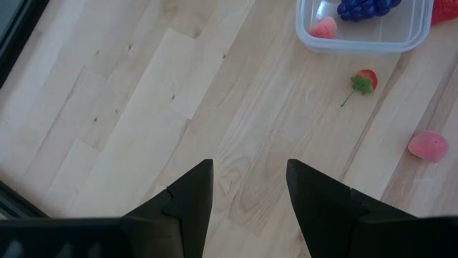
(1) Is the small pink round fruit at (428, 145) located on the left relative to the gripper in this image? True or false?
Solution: false
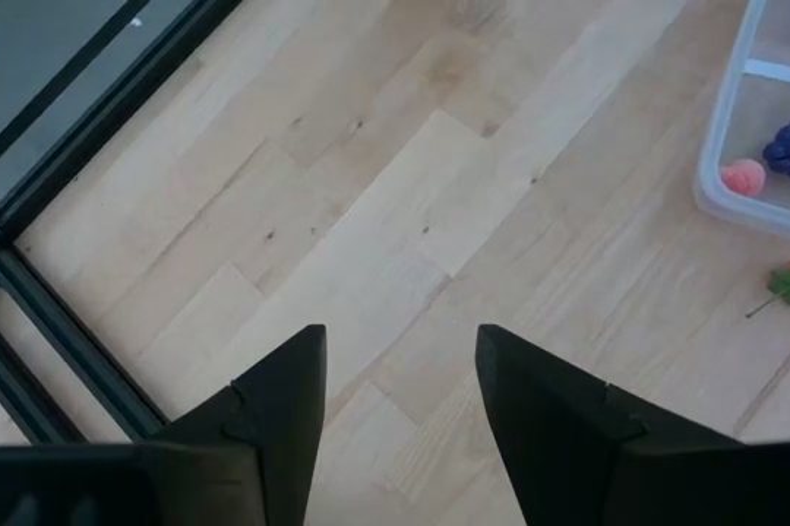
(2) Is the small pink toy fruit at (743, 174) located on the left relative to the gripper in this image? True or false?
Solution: false
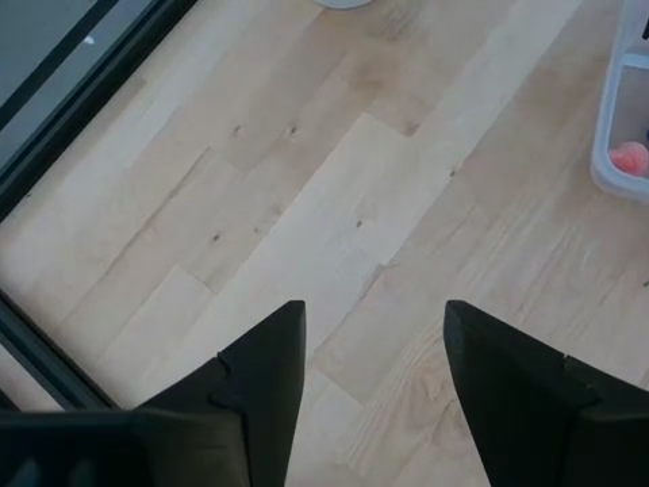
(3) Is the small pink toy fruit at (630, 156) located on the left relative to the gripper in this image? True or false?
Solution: false
